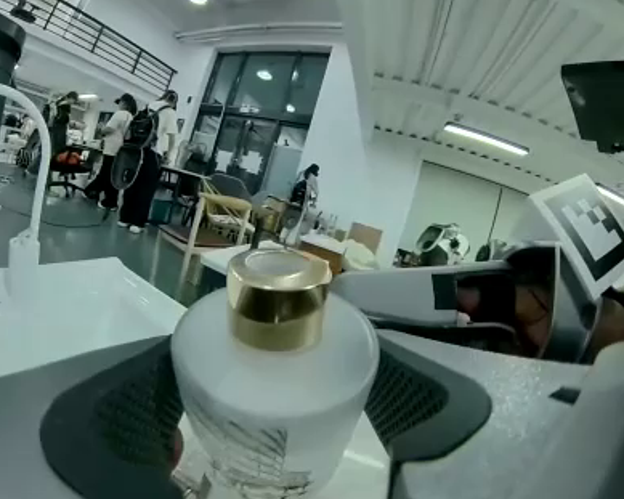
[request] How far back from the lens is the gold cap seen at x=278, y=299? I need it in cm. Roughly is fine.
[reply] 6cm
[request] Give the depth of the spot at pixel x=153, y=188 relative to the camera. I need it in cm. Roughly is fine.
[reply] 212cm
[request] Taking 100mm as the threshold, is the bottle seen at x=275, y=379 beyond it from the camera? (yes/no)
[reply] no
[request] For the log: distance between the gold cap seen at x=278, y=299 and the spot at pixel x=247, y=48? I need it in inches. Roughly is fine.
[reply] 276in
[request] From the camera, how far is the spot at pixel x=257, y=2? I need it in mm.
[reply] 3783mm
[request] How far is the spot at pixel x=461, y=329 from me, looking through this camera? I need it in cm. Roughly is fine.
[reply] 12cm
